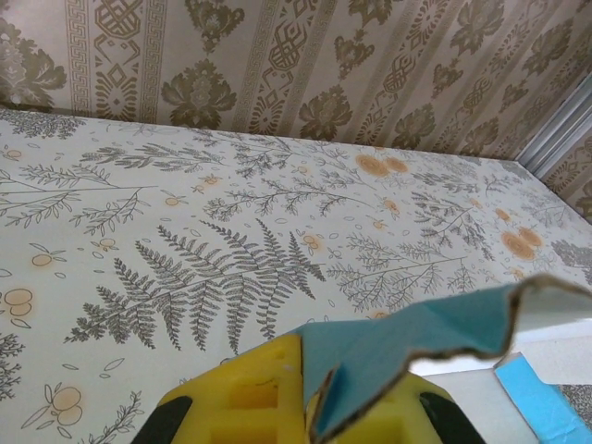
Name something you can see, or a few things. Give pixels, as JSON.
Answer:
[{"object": "box", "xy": [416, 338]}]

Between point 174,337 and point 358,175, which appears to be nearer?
point 174,337

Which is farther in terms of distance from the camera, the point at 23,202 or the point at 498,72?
the point at 498,72

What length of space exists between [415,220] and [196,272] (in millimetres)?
225

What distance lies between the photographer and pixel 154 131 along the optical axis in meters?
0.31

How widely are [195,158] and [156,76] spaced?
80mm

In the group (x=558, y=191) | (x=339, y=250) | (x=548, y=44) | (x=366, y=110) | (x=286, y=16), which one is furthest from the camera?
(x=558, y=191)

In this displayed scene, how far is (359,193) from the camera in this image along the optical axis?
35.6 centimetres

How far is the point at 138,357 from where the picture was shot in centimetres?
17.8

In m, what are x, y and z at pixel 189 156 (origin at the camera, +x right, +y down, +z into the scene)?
(-0.094, -0.056, 0.306)

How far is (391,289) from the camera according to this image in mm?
275

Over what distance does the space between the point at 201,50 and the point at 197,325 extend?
233 mm

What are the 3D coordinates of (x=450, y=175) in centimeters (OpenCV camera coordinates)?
(19.6, -6.1, 46.4)

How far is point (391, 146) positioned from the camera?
48.4cm

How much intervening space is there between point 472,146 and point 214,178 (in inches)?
16.98

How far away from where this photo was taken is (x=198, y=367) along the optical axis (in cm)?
18.4

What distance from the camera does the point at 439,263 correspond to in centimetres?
32.1

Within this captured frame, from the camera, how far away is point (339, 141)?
442 mm
